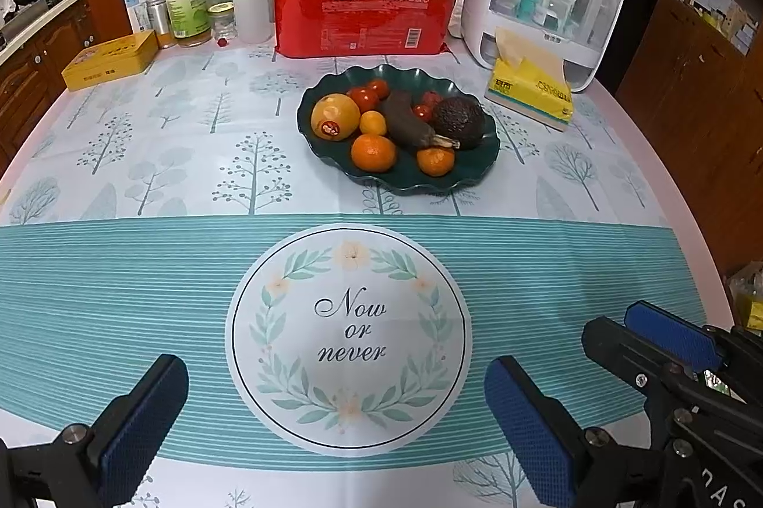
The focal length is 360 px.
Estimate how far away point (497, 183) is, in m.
0.373
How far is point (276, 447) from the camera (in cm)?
23.3
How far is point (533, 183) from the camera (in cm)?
37.7
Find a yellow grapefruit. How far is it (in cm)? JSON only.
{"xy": [335, 115], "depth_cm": 35.9}
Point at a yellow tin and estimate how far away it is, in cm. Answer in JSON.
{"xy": [110, 59], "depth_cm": 47.4}
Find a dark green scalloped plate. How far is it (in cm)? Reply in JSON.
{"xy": [474, 172], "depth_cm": 35.3}
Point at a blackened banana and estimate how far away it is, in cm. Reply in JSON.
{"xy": [408, 120], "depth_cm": 34.5}
